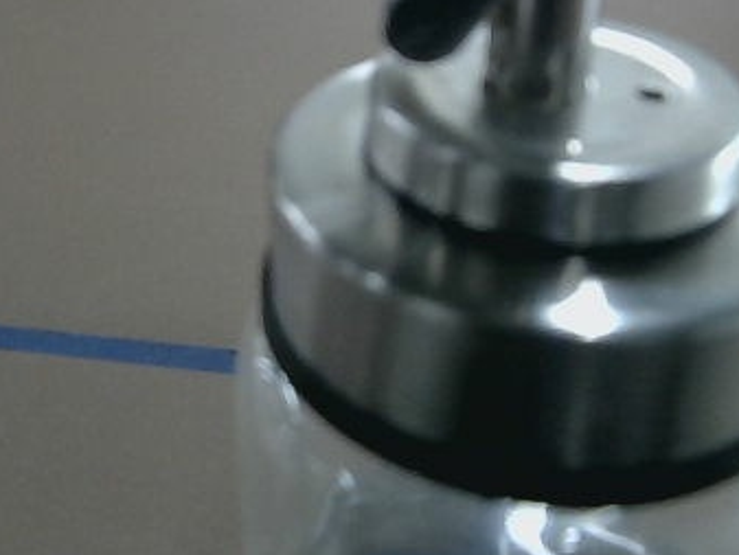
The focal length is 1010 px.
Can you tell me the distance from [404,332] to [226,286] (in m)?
0.263

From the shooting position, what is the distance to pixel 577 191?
0.077 meters

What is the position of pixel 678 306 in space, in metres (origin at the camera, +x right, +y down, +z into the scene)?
(0.023, 0.002, 0.076)

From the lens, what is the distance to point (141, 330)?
31.8 centimetres

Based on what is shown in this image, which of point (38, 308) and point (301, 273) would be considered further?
point (38, 308)

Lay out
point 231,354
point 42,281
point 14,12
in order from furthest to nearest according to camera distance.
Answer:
point 14,12, point 42,281, point 231,354

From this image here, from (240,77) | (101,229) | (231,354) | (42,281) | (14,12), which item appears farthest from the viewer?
(14,12)

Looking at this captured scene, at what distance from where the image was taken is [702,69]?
0.298 feet

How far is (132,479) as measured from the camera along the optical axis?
0.892 ft

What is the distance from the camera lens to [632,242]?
0.079 meters

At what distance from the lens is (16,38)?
47.8 centimetres

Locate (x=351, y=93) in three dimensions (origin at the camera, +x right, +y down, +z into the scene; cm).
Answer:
(-0.2, -1.8, 9.7)

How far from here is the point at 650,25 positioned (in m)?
0.519

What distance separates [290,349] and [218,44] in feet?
1.358

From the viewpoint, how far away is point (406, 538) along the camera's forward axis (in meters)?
0.095

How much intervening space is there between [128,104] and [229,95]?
44 mm

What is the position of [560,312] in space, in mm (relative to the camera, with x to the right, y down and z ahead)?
(14, 3, 75)

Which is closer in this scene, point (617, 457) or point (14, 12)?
point (617, 457)

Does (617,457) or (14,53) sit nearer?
(617,457)

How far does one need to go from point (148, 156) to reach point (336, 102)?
0.316 metres

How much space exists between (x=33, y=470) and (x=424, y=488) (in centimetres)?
20.9

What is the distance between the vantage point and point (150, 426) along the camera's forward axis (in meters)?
0.286
